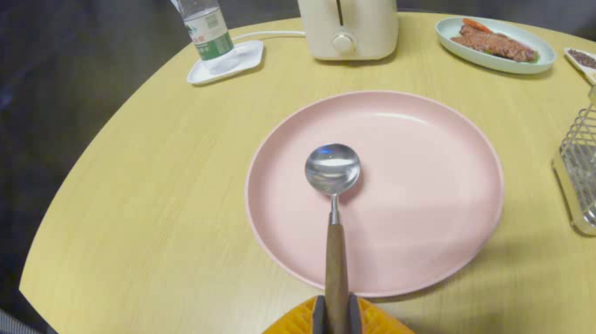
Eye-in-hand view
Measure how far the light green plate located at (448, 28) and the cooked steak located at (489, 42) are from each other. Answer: Going straight from the light green plate located at (448, 28) to the cooked steak located at (489, 42) covers 5.0 inches.
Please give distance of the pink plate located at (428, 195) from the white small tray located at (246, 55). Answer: In the real scene, the pink plate located at (428, 195) and the white small tray located at (246, 55) are separated by 18.1 inches, point to point.
